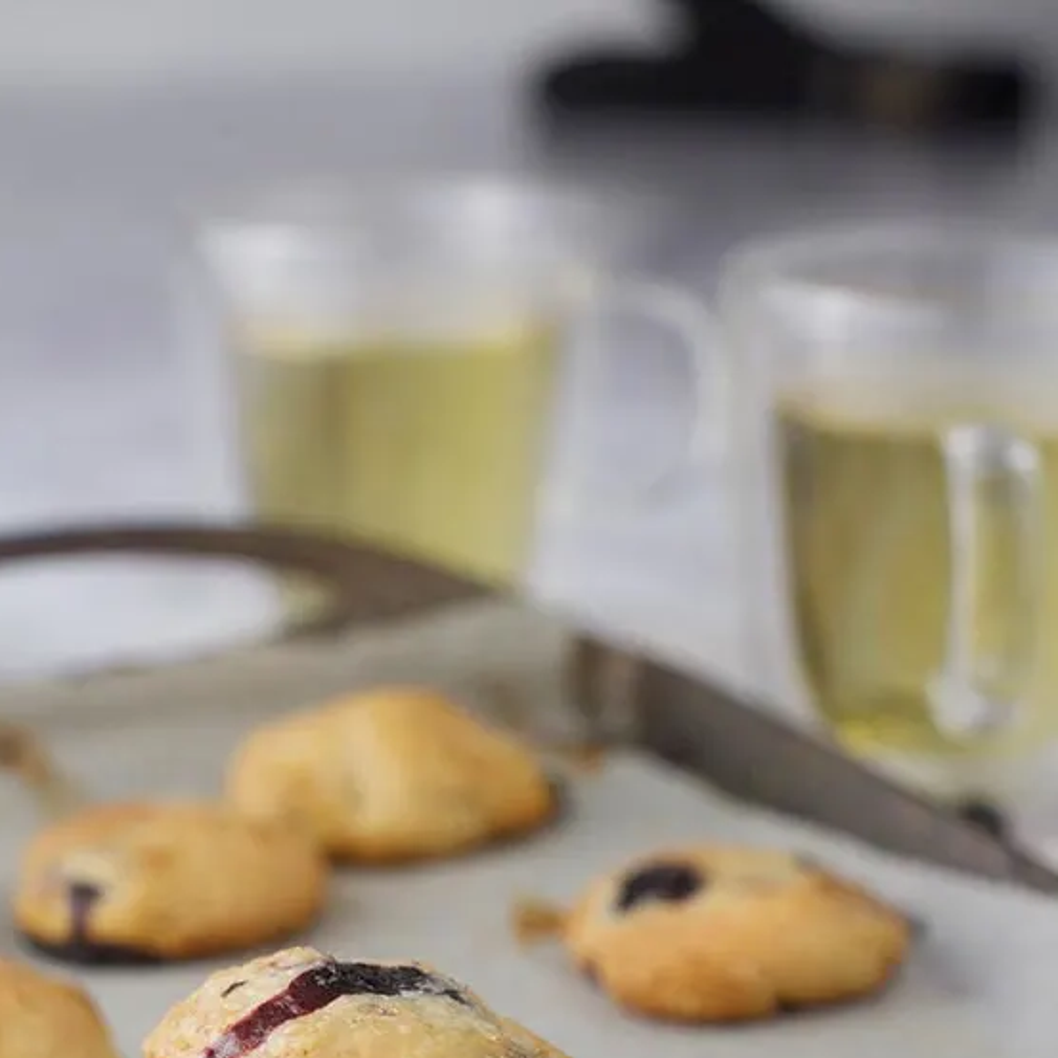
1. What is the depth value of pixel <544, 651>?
89.0 centimetres.
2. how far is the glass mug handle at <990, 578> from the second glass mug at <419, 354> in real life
18.0 centimetres.
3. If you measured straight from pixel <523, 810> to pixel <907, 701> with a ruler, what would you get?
9.3 centimetres.
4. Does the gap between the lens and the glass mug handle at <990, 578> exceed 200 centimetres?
No.
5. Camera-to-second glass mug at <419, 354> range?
95.5 centimetres.
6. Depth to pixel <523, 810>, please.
83.2 centimetres.
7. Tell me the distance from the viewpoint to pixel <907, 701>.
86.7 centimetres.
